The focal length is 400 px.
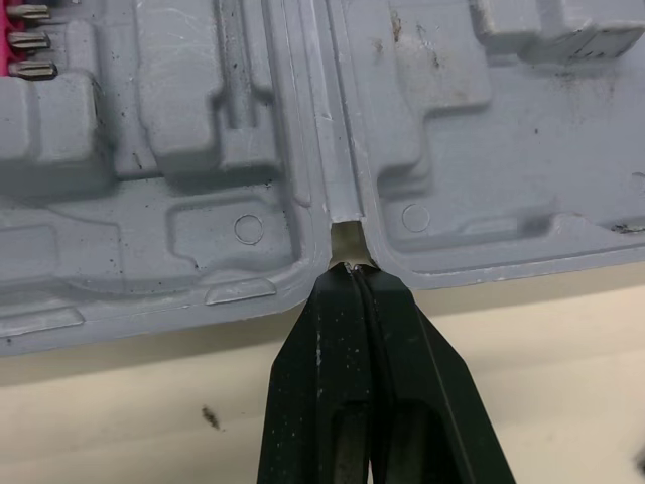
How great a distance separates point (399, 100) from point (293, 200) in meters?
0.04

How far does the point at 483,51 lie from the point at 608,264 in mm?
71

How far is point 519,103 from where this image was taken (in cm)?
12.4

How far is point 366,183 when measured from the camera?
99 mm

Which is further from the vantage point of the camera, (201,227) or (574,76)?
(574,76)

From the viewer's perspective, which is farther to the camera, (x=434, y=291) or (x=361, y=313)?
(x=434, y=291)

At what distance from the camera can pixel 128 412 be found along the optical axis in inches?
4.07

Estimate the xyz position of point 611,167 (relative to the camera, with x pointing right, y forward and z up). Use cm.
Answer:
(9.4, 12.7, 2.5)

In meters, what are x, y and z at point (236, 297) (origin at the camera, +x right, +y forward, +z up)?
(-0.021, 0.093, -0.013)

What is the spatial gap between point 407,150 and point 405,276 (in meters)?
0.03

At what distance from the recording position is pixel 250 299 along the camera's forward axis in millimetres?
93

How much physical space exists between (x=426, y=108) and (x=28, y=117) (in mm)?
100

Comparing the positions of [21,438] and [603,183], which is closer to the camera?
[21,438]

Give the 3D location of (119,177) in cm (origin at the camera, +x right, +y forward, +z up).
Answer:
(-5.6, 10.6, 1.8)

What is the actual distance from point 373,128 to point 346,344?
0.06 meters

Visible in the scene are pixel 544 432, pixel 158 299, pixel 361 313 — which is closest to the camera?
pixel 361 313

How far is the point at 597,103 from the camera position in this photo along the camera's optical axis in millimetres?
129

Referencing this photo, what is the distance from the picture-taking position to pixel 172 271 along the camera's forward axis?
0.10 metres

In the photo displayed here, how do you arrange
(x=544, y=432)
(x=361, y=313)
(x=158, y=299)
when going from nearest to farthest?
(x=361, y=313), (x=158, y=299), (x=544, y=432)

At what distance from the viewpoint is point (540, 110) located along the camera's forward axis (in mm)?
125

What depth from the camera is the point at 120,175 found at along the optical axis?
106 millimetres

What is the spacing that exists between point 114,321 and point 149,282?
0.048 ft

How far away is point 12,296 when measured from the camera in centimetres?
9.3
